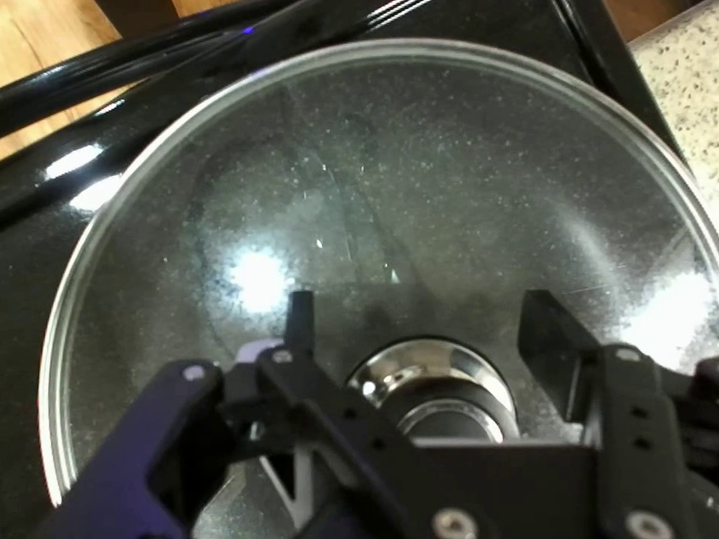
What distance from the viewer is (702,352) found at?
23.0cm

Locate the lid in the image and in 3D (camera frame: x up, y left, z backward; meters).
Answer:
[408, 186], at (0.038, -0.022, -0.251)

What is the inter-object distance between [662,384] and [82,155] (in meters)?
0.247

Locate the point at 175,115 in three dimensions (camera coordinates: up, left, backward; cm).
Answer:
(7.3, 8.8, -25.6)

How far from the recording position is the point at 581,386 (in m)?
0.137

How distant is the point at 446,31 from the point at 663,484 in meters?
0.249

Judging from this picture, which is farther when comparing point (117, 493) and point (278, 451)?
point (278, 451)

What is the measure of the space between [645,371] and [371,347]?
153 mm

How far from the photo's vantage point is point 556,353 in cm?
14.9

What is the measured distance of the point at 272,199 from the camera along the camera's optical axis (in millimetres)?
243

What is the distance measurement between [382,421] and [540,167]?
0.584ft

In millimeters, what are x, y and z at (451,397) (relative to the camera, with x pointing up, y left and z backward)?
(-43, -31, -188)

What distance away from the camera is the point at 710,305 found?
22.7 cm

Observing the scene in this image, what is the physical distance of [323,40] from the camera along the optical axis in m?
0.269

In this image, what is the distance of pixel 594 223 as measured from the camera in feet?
0.804

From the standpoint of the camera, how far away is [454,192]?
9.94 inches

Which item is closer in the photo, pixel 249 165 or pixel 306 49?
pixel 249 165

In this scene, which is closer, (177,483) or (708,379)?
(177,483)
